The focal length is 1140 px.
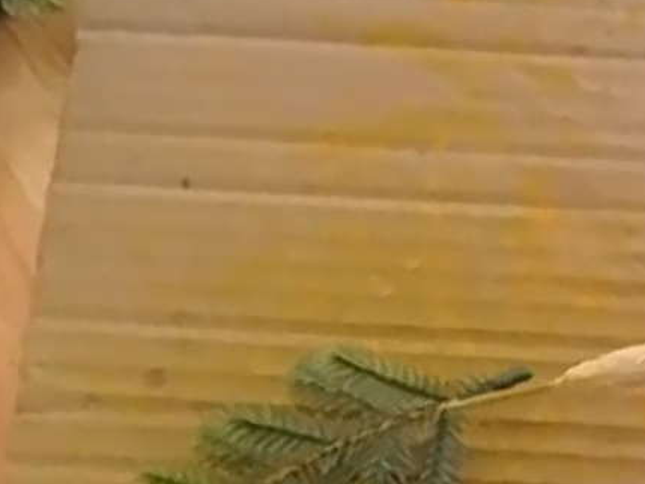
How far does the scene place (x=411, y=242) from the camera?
0.942 feet

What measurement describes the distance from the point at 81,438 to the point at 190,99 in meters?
0.09

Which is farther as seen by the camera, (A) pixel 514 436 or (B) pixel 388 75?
(B) pixel 388 75

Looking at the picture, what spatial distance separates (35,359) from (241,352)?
5.0cm

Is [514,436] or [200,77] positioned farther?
[200,77]

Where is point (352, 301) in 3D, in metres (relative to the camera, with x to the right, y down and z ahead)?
(0.007, 0.015, 0.283)

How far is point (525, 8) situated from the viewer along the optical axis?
31.0 centimetres

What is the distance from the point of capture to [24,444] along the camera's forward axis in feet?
0.91

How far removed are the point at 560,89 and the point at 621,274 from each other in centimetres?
5.4

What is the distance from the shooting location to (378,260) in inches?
11.27

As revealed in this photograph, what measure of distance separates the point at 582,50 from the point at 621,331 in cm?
8.0

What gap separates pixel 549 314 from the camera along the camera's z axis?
276 millimetres

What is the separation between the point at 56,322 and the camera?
0.29 meters

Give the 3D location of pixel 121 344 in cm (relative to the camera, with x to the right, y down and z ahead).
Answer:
(-4.9, 2.5, 28.4)

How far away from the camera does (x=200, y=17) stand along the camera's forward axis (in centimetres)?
31.6

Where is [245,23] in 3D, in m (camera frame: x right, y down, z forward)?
(-0.020, -0.059, 0.315)

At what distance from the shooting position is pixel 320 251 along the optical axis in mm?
290

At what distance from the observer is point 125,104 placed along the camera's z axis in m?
0.31

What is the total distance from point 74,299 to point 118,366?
0.02 m

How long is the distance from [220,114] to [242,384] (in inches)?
2.90
